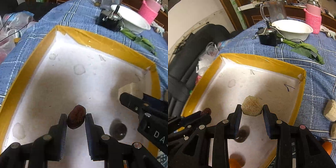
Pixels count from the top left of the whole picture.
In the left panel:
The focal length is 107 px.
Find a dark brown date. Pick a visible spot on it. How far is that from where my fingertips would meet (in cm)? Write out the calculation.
Where the fingertips would meet: pixel (75, 116), depth ≈ 13.1 cm
Dark brown date: pixel (76, 119), depth ≈ 11.3 cm
Forward = object depth − fingertip depth = 11.3 − 13.1 = -1.8 cm
Right of the fingertips ≈ 0.2 cm
Down from the fingertips ≈ -0.2 cm
Straight-line distance = √(forward² + right² + down²) = √((-1.8)² + 0.2² + (-0.2)²) = 1.8 cm
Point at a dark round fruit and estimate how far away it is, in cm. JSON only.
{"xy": [118, 129], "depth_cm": 13.8}
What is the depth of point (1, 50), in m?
0.387
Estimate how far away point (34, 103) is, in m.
0.155
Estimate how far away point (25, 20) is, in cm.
55.0
